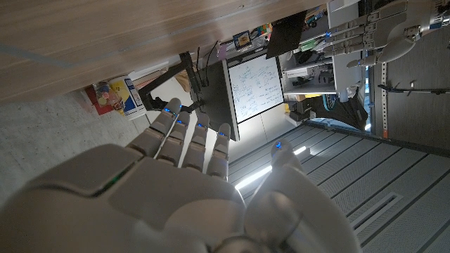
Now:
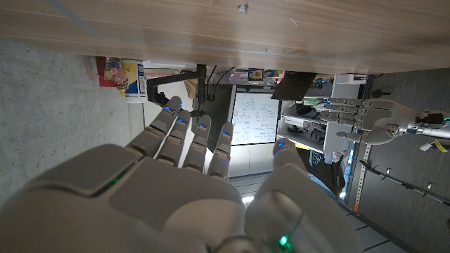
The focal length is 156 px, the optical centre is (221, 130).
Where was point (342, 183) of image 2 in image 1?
[365, 116]
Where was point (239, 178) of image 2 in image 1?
[256, 150]
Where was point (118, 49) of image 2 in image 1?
[99, 71]
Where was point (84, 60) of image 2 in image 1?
[75, 96]
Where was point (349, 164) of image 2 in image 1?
[367, 93]
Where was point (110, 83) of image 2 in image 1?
[107, 108]
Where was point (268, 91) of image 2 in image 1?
[261, 53]
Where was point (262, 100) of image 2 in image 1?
[258, 65]
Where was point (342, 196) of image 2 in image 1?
[367, 128]
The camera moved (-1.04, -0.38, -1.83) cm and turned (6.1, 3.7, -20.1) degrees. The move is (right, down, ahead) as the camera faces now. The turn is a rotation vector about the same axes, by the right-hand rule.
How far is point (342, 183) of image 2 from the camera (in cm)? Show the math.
Match in image 1: (365, 116)
Lens distortion: small
With the camera's turn undone = (365, 116) rotated by (-6.1, -3.7, 20.1) degrees = (343, 179)
Disparity in y = 179 − 183 = -4 px, too small to triangulate
Estimated depth ≈ 227.4 cm
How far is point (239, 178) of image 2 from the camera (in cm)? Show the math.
Match in image 1: (256, 150)
Lens distortion: small
With the camera's turn undone = (256, 150) rotated by (-6.1, -3.7, 20.1) degrees = (234, 176)
Disparity in x = 234 − 239 = -5 px, too small to triangulate
Estimated depth ≈ 288.7 cm
